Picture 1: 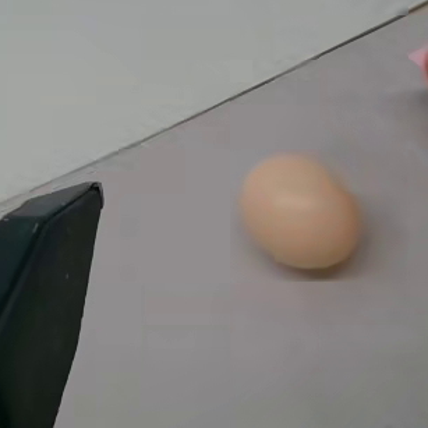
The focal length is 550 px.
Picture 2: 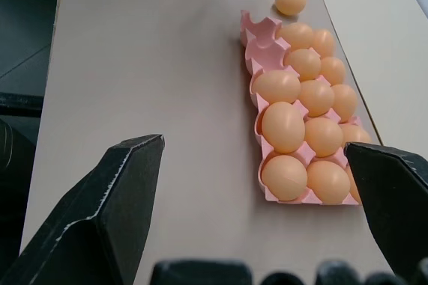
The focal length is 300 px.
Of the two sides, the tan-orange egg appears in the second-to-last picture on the right.
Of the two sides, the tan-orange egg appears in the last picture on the right.
